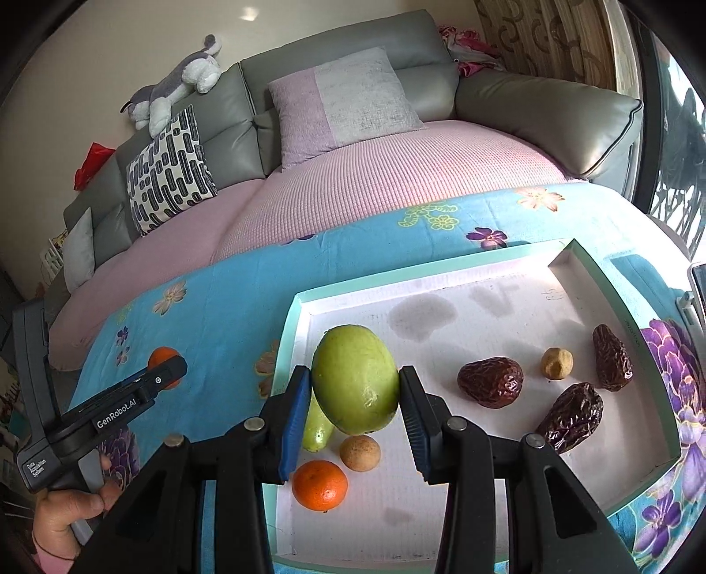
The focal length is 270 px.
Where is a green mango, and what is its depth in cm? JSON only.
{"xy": [354, 371], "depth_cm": 10.6}
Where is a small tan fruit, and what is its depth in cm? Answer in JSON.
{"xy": [358, 453], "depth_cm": 15.1}
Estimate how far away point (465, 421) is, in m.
0.08
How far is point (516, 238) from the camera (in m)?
0.26
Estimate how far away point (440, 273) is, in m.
0.24
